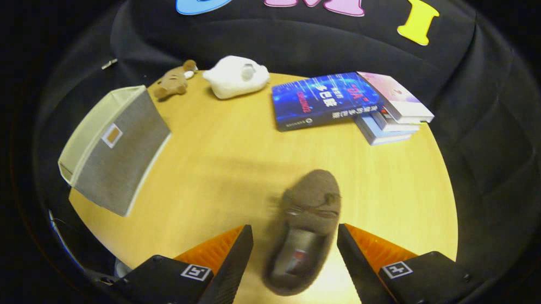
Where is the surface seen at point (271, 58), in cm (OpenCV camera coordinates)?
(-0.9, -43.3, 62.9)

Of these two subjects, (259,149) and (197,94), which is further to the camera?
(197,94)

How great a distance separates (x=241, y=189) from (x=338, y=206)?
178mm

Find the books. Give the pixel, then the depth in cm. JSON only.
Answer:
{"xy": [346, 103], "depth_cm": 36.5}

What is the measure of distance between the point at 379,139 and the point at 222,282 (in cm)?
42.4

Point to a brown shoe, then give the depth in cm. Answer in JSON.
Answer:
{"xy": [306, 228], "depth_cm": 21.4}

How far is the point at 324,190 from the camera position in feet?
0.805

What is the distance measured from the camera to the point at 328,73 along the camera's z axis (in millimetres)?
629

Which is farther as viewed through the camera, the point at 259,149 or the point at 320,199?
the point at 259,149

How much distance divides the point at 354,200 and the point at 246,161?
232mm

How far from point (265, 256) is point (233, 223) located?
8.4cm

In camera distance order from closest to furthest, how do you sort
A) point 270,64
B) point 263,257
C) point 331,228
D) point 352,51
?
point 331,228 → point 263,257 → point 352,51 → point 270,64

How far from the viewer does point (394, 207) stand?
0.272m

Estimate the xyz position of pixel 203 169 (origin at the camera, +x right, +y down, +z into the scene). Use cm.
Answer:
(-14.2, 4.1, 35.8)

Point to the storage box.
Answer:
(115, 149)

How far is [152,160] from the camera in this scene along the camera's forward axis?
36.8cm

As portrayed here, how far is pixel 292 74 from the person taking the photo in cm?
67.2

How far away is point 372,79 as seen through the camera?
43.6 centimetres

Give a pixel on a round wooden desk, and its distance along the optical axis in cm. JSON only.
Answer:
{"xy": [205, 173], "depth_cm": 35.1}

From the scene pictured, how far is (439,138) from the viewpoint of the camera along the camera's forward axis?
1.740 ft

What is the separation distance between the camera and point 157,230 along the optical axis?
267 mm
